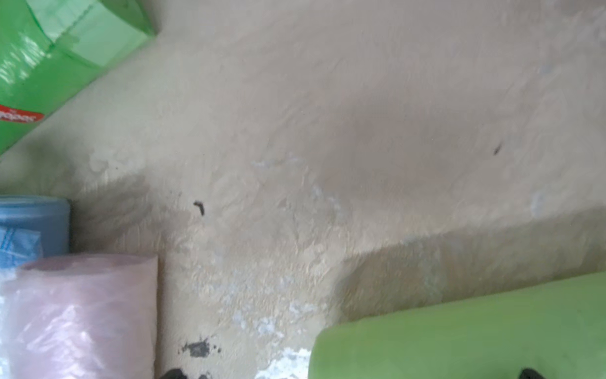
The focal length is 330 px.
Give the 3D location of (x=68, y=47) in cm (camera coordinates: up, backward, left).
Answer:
(5.7, -16.3, 9.9)

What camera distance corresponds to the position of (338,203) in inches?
6.17

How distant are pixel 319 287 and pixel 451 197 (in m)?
0.073

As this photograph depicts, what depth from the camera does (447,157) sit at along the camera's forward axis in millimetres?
142

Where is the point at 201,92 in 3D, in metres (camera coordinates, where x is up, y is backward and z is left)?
(0.045, -0.179, 0.049)

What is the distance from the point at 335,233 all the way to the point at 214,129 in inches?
3.08

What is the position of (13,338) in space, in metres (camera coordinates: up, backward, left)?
(-0.055, -0.145, 0.112)

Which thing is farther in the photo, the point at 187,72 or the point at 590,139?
the point at 187,72

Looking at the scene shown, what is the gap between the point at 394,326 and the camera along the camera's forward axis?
12.1 cm

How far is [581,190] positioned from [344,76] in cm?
11.4

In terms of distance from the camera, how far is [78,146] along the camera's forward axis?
0.200 m

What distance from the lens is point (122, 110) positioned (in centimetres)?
19.2

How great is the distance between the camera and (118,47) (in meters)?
0.174

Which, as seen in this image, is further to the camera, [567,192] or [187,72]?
[187,72]

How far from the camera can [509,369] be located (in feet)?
0.324

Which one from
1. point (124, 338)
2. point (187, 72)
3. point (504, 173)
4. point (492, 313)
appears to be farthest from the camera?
point (187, 72)

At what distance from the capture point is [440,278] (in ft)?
0.465

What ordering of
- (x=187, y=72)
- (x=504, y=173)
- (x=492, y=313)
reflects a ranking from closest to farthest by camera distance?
(x=492, y=313) < (x=504, y=173) < (x=187, y=72)

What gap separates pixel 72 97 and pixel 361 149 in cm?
16.0

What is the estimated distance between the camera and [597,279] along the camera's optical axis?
0.106m

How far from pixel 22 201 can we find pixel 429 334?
0.607 feet

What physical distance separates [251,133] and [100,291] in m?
0.090
